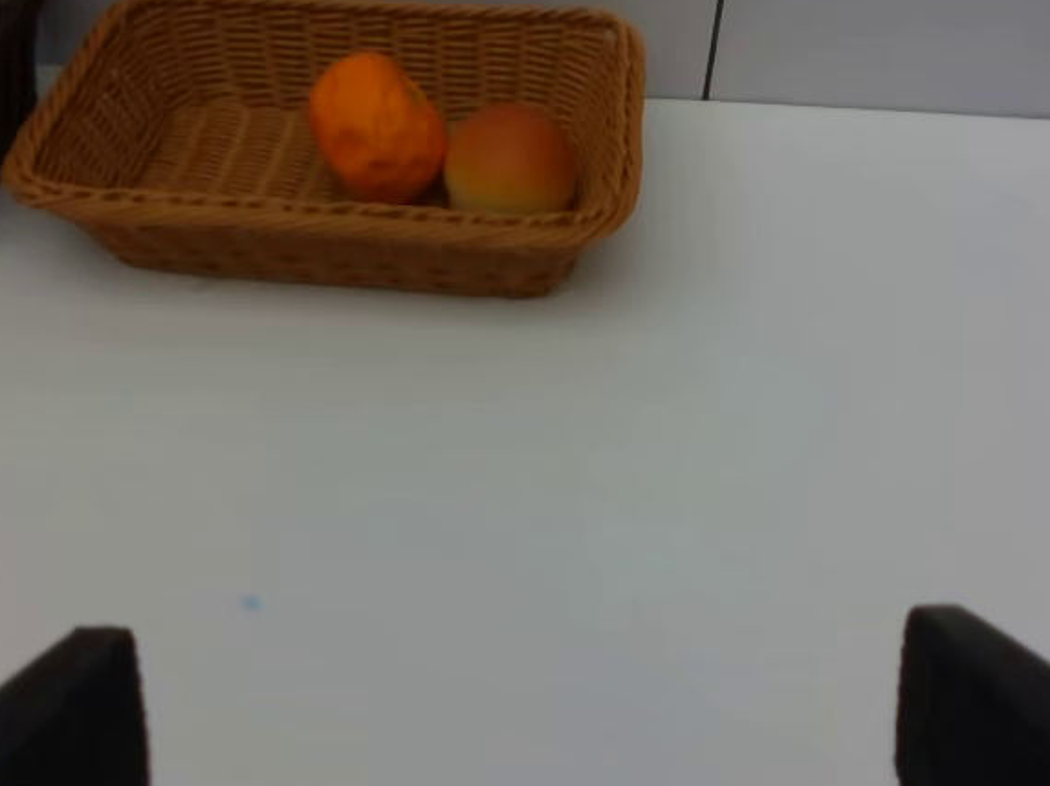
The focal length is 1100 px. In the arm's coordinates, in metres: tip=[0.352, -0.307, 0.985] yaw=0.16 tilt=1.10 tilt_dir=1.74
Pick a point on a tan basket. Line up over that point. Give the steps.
Tan basket: at (321, 248)
Going straight down, the gripper lands: below the image
Error right in the image ≈ -0.079 m
Error up in the image ≈ 0.307 m
Image right, in the arm's axes = (cos(yaw), sin(yaw)) = (cos(0.16), sin(0.16)) = (0.987, 0.159)
Image up, in the arm's axes = (-sin(yaw), cos(yaw)) = (-0.159, 0.987)
Move = error right * image right + error up * image up = -0.079 * (0.987, 0.159) + 0.307 * (-0.159, 0.987) = (-0.127, 0.290) m
Target = tip + move = (0.352, -0.307) + (-0.127, 0.290) = (0.225, -0.017) m
Length of the move = sqrt((-0.127)^2 + 0.290^2) = 0.317 m
Lined up before the move (within 0.02 m)? 0.317 >= 0.02, so no
